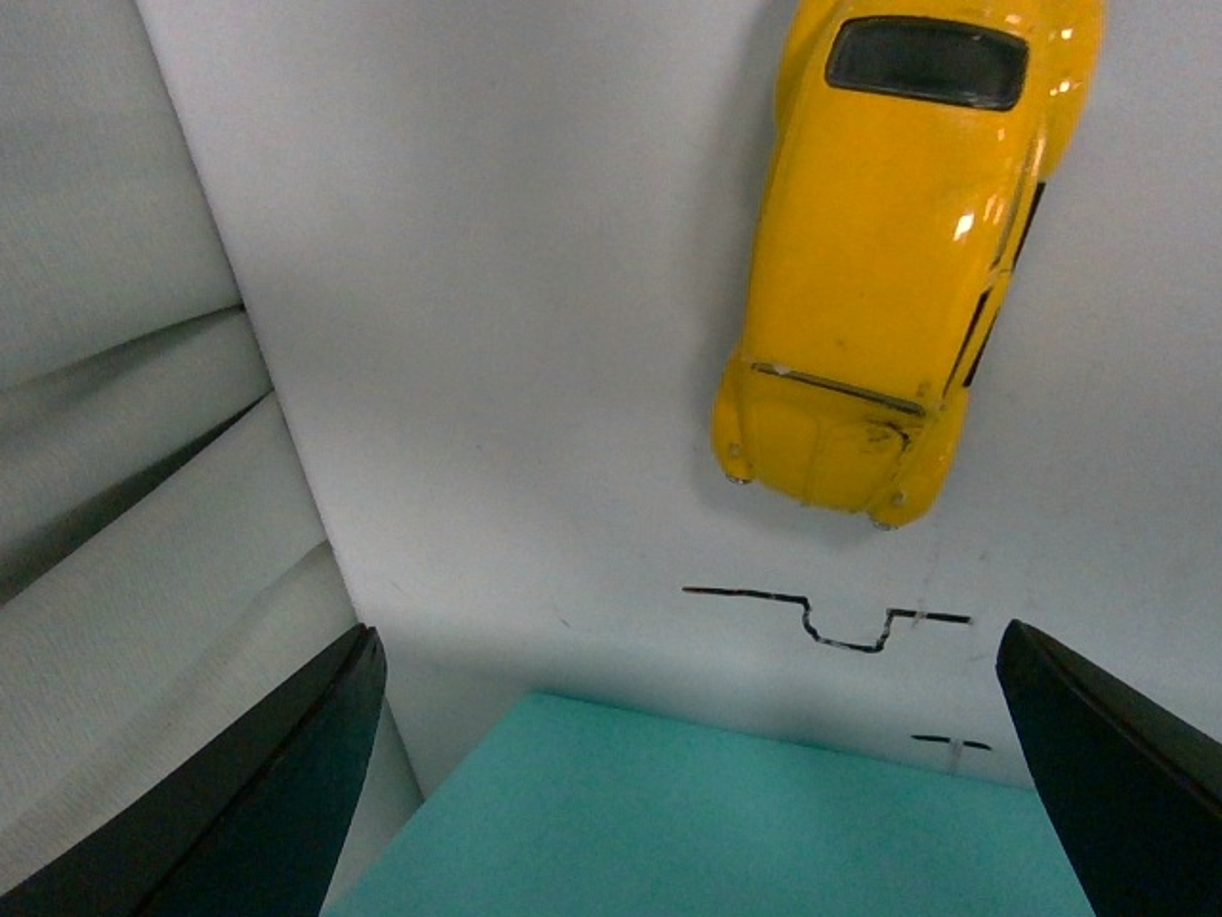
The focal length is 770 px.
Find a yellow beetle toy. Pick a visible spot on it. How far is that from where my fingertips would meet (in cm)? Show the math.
Where the fingertips would meet: pixel (677, 630), depth: about 10.2 cm
Yellow beetle toy: pixel (898, 251), depth: about 11.0 cm
Forward = object depth - fingertip depth = 11.0 - 10.2 = 0.8 cm
Right of the fingertips: about 3.3 cm
Down from the fingertips: about -5.3 cm
Straight-line distance = sqrt(forward^2 + right^2 + down^2) = sqrt(0.8^2 + 3.3^2 + (-5.3)^2) = 6.3 cm
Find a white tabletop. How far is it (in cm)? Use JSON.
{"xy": [499, 383], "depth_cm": 19.6}
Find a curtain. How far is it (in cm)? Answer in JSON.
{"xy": [115, 383], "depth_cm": 18.6}
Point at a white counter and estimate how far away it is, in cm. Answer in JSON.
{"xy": [518, 287], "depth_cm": 18.0}
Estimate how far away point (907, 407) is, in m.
0.125
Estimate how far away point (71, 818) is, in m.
0.184
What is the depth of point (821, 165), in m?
0.112
